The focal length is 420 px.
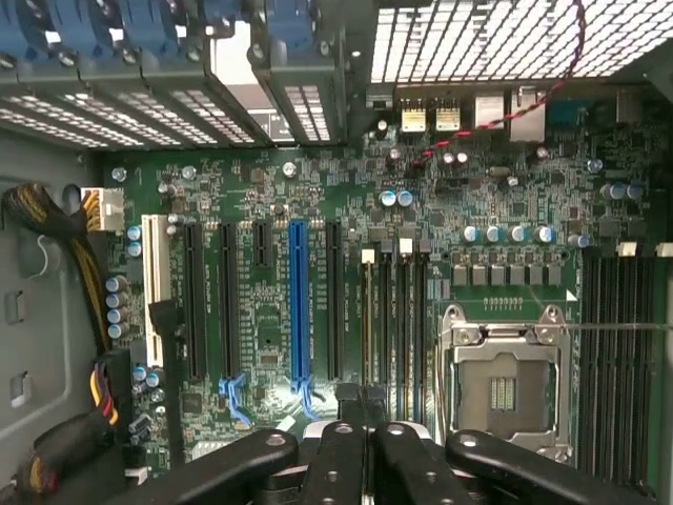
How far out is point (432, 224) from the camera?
23.6 centimetres

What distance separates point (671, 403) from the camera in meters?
0.232

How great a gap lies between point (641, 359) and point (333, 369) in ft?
0.572

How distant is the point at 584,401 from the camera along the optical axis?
9.30 inches

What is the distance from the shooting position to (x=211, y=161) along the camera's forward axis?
0.241 meters

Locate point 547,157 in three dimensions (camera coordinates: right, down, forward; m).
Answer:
(0.119, -0.056, 0.231)

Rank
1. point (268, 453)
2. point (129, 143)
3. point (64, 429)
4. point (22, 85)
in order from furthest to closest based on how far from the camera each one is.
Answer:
point (129, 143) > point (64, 429) > point (22, 85) > point (268, 453)

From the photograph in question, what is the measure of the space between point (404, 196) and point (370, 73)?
0.231 ft

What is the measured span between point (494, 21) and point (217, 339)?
20.9 centimetres

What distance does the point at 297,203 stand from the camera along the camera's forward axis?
24.0 cm

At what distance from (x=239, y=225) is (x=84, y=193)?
0.083 metres

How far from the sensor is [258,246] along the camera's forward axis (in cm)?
23.2

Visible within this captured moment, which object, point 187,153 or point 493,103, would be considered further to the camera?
point 187,153

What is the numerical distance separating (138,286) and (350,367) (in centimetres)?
13.6

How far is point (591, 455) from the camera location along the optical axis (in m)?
0.237

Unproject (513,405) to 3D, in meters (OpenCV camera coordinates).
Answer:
(0.103, 0.085, 0.237)

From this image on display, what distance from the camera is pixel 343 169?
237mm

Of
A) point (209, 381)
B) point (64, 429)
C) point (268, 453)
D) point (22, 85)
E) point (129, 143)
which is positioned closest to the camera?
point (268, 453)

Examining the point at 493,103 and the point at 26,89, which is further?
the point at 493,103

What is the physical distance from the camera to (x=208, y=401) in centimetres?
24.9

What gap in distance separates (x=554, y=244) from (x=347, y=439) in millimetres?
186

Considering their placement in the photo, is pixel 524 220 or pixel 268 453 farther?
pixel 524 220

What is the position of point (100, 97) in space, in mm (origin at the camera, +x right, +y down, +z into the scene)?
(-85, -58, 148)
